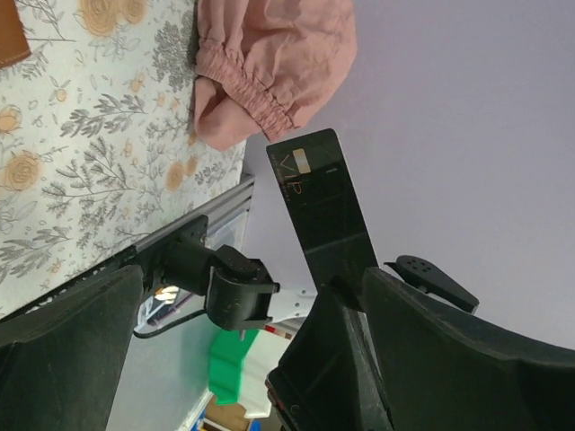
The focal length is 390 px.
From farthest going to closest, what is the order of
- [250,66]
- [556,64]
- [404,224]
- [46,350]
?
[404,224], [556,64], [250,66], [46,350]

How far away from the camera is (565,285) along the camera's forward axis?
0.683 metres

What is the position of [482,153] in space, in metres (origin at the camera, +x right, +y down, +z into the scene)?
(0.315, -0.101, 0.650)

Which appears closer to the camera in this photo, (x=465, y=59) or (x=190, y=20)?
(x=190, y=20)

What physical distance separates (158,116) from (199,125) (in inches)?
3.09

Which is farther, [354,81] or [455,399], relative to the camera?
[354,81]

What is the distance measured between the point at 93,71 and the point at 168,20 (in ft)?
0.372

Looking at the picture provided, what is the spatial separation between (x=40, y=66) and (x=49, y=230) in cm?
12.8

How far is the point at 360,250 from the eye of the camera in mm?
183

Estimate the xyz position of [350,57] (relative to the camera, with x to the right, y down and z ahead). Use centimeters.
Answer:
(8.9, -22.7, 56.2)

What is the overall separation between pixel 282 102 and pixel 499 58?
1.139 ft

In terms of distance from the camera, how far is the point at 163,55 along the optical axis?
0.384 meters

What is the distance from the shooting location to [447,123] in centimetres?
64.9

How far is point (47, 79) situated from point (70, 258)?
0.158 meters

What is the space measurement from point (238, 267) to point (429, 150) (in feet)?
1.337

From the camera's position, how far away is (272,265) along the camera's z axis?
0.838 metres

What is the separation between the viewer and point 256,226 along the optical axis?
2.690 ft

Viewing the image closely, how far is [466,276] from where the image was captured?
0.726 meters

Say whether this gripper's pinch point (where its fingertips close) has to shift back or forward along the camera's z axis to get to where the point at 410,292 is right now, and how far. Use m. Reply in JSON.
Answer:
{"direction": "back", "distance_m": 0.037}

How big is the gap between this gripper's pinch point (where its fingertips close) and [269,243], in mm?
677

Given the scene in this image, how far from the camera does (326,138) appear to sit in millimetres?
172

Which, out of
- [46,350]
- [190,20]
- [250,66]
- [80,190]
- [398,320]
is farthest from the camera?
[250,66]

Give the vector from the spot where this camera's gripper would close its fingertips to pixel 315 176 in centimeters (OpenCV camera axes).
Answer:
(2.6, -3.8, 2.8)

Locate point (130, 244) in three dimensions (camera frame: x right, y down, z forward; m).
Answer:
(-0.179, 0.033, 0.427)

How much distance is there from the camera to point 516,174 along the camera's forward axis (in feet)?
2.123

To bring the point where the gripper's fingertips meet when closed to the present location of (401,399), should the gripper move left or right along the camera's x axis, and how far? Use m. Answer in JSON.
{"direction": "right", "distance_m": 0.044}

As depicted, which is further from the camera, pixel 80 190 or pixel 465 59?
pixel 465 59
